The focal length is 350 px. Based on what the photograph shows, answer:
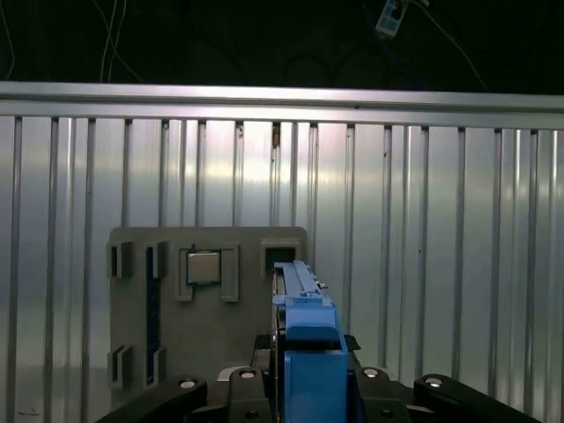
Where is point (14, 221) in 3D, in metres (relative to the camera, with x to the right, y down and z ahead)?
(-0.289, 0.007, 0.377)

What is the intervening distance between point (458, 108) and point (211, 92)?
0.268 meters

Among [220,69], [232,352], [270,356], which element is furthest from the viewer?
[220,69]

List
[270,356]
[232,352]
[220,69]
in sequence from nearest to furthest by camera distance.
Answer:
[270,356], [232,352], [220,69]

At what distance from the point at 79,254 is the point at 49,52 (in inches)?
48.17

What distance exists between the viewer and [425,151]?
38.0 cm

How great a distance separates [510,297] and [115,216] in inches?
17.17

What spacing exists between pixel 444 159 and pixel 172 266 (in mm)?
312

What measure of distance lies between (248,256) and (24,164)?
264 mm

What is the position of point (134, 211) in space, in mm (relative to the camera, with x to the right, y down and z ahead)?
(-157, -4, 376)

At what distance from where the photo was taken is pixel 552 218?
377mm

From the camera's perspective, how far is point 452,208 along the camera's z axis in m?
0.377

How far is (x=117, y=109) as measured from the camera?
376mm

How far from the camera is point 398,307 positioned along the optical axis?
1.231ft

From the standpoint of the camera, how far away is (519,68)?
124.4cm

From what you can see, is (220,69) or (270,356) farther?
(220,69)

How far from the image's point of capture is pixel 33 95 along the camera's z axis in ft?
1.228

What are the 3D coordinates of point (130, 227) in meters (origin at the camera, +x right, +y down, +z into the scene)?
(-0.156, 0.013, 0.365)

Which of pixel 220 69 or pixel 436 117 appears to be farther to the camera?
pixel 220 69

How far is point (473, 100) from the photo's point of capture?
1.220 feet

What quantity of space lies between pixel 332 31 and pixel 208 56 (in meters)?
0.449

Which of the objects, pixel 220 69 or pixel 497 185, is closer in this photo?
pixel 497 185

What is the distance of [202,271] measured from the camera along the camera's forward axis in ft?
1.171
